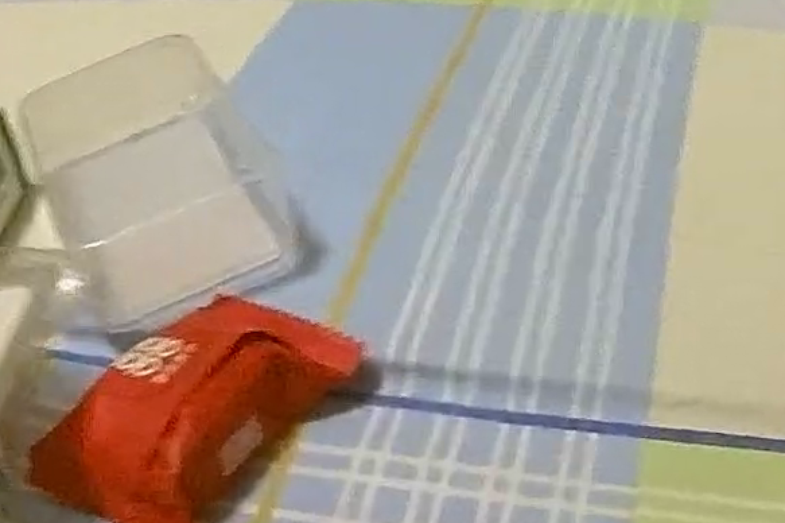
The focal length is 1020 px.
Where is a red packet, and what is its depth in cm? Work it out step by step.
Pixel: (194, 401)
Edge pixels: (101, 516), (280, 313)
Apparent span = sqrt((280 - 101)**2 + (516 - 313)**2) = 271 px
Real span ~ 5.9 cm
Distance = focal length * real span / apparent span = 1020 * 5.9 / 271 = 22.2 cm
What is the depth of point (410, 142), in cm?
28.4
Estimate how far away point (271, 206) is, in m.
0.269
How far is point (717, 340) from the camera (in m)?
0.225
